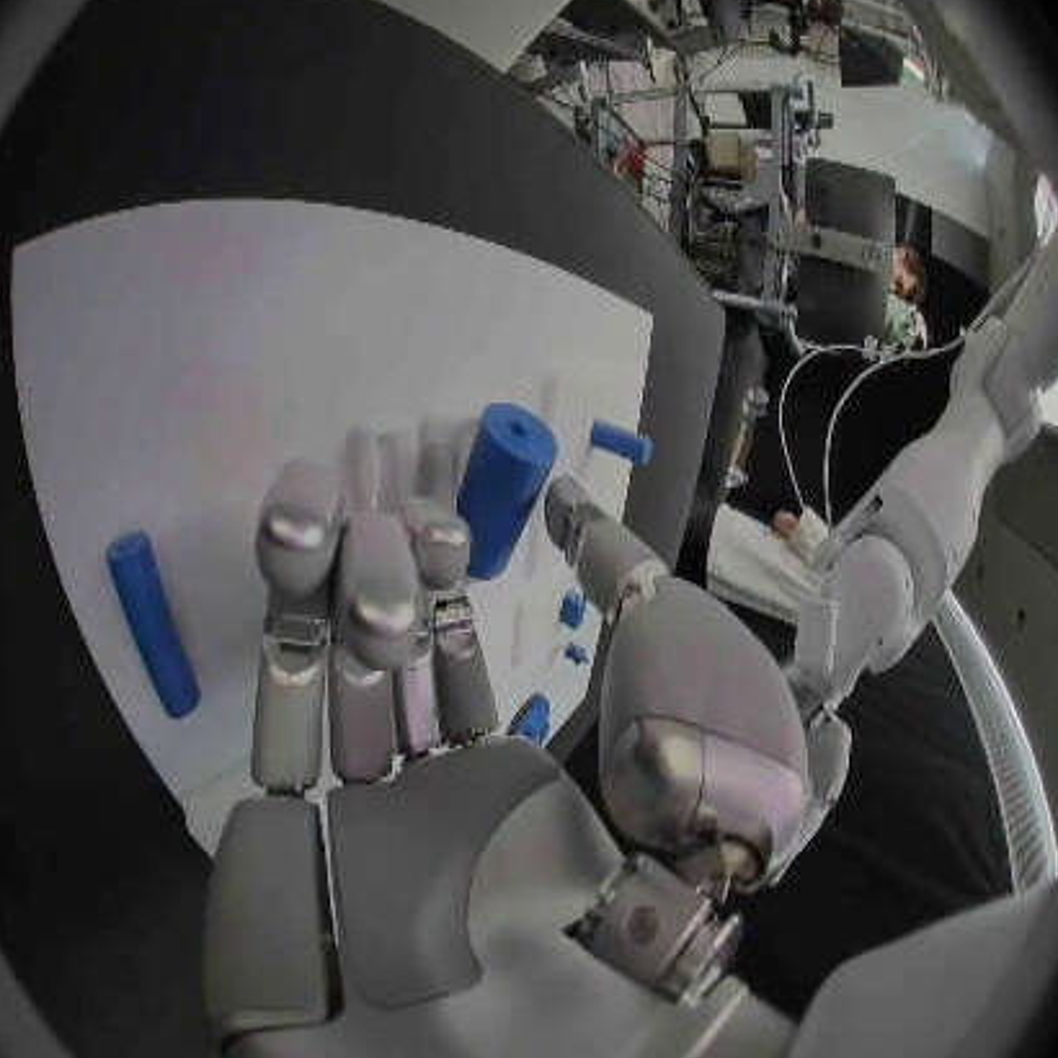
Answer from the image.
The estimated width of the blue cylinder is 30 millimeters.
